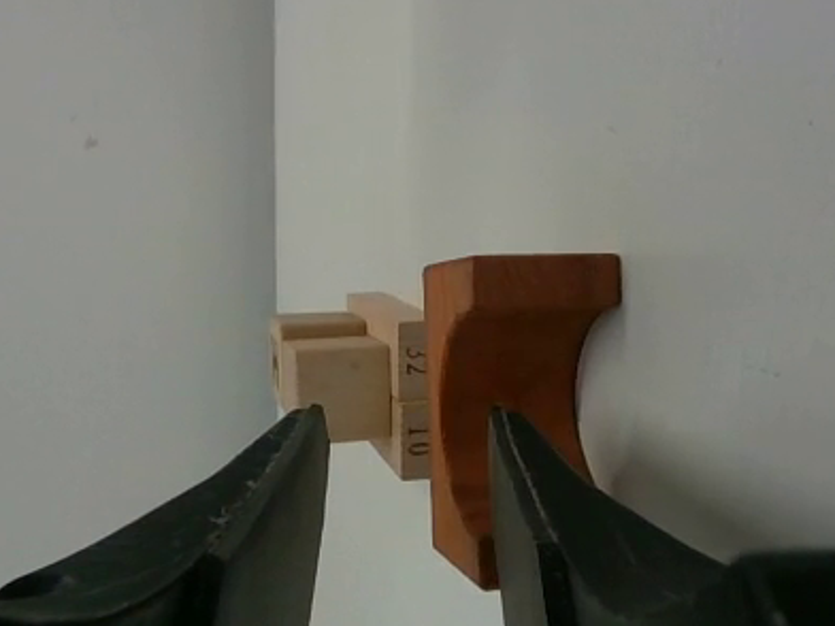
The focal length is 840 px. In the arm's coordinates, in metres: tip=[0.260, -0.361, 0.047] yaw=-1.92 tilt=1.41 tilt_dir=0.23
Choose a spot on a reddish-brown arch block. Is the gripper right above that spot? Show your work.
Reddish-brown arch block: pixel (531, 350)
Spot straight below the gripper: (603, 429)
Gap right in the picture ≈ -0.005 m
Gap up in the picture ≈ 0.015 m
Picture right, in the arm's axes = (cos(yaw), sin(yaw)) = (cos(-1.92), sin(-1.92)) = (-0.342, -0.940)
Picture up, in the arm's axes = (-sin(yaw), cos(yaw)) = (0.940, -0.342)
Move = gap right × picture right + gap up × picture up = -0.005 × (-0.342, -0.940) + 0.015 × (0.940, -0.342) = (0.016, 0.000) m
New position = tip + move = (0.260, -0.361) + (0.016, 0.000) = (0.276, -0.361) m
Length of the move = √(0.016² + 0.000²) = 0.016 m
Lined up (within 0.02 m)? 0.016 < 0.02, so yes
